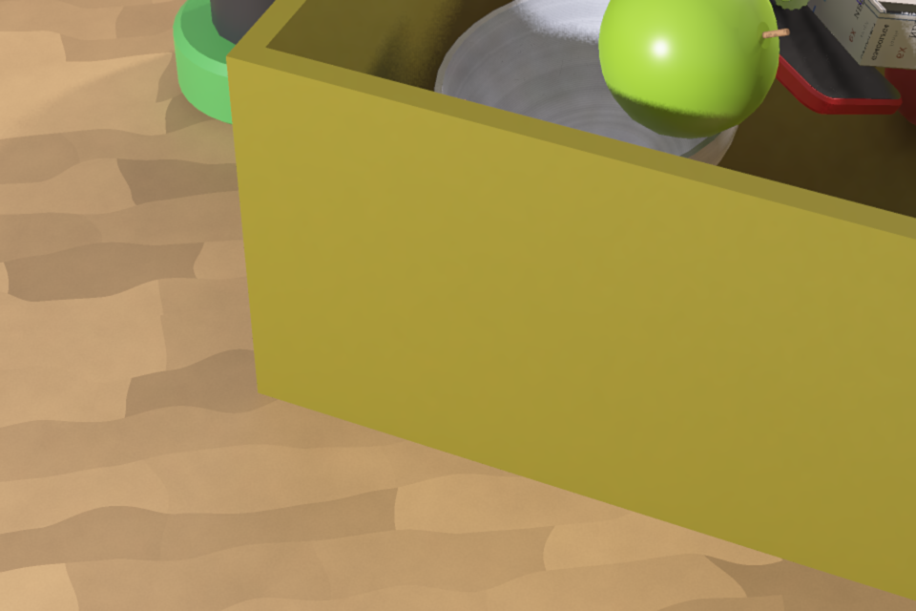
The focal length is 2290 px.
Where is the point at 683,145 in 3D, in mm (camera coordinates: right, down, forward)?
(94, -67, 958)

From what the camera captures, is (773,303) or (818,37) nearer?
(773,303)

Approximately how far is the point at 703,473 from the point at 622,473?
0.114 feet

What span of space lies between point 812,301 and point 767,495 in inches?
3.95

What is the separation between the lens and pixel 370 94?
81.5 centimetres

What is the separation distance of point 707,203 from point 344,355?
19.0cm

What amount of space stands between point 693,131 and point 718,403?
108 millimetres

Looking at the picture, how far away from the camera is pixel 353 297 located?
2.903 ft

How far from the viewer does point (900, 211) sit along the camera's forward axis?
1.024 meters

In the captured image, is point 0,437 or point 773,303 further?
point 0,437

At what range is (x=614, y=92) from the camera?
0.876 m

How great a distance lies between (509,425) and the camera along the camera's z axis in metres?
0.893

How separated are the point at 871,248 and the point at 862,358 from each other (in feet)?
0.162

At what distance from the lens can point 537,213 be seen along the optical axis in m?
0.816

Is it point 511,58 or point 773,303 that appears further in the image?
point 511,58

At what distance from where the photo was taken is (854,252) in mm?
767

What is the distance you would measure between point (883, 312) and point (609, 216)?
100 mm

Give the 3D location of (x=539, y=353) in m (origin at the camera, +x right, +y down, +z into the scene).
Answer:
(0.031, 0.018, 0.861)

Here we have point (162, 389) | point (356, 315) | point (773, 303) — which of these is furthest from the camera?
point (162, 389)

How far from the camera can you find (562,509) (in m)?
0.896

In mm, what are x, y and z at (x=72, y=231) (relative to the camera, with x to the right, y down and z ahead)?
(-172, -33, 1024)

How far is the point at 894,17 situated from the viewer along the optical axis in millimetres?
937

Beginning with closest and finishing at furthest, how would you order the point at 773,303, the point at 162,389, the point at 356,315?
the point at 773,303 → the point at 356,315 → the point at 162,389
